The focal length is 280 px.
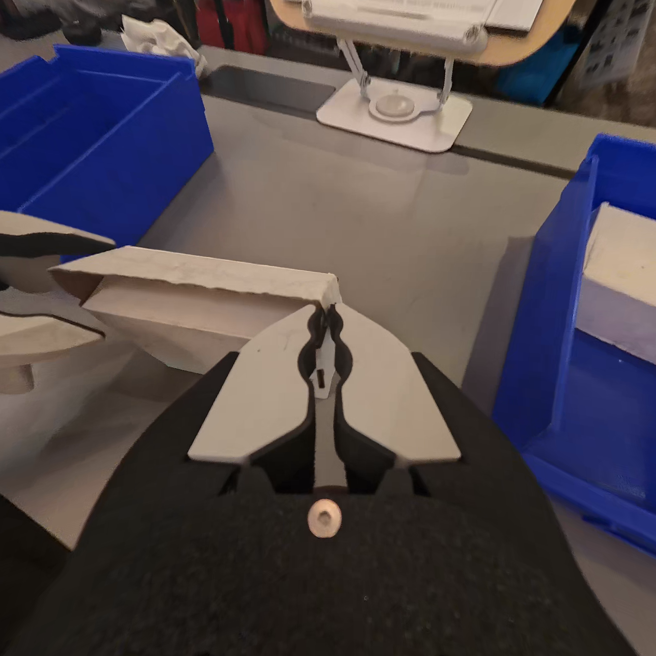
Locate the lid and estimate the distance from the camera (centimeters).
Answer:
(199, 270), 15.5 centimeters

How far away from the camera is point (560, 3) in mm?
260

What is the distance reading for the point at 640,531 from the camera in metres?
0.15

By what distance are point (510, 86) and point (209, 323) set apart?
2357 millimetres

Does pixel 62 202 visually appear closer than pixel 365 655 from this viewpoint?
No

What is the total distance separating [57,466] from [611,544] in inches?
16.40

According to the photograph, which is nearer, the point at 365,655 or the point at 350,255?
the point at 365,655

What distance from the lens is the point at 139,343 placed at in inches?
7.88

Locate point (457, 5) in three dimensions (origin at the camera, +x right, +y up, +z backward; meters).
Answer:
(0.133, 0.331, -0.283)

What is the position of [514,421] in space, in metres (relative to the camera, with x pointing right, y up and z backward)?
(0.122, -0.061, -0.180)

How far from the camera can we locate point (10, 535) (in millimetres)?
255

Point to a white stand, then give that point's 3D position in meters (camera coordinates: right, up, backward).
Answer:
(394, 113), at (0.106, 0.343, -0.441)

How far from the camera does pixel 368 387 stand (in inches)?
3.19

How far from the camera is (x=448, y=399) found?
7.7 cm

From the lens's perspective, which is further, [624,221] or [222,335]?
[624,221]

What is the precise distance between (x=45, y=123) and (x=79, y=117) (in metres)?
0.05

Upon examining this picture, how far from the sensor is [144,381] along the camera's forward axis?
255 mm

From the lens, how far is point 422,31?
11.44 inches

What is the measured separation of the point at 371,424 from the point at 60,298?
38.2 cm
